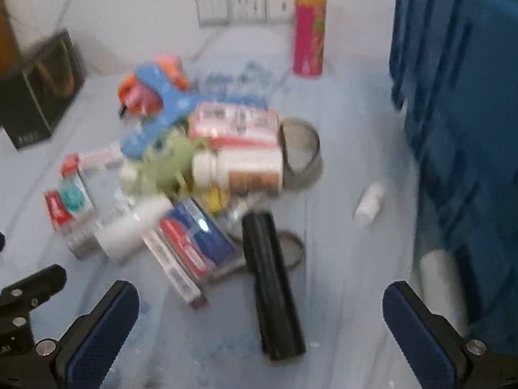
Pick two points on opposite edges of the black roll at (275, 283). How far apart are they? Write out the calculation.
True size ≈ 3.2 cm
Edge pixels: (255, 289), (288, 281)
Size in pixels = √((288 - 255)² + (289 - 281)²) = 34 px
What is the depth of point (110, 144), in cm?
48.7
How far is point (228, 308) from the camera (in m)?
0.29
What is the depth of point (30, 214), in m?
0.39
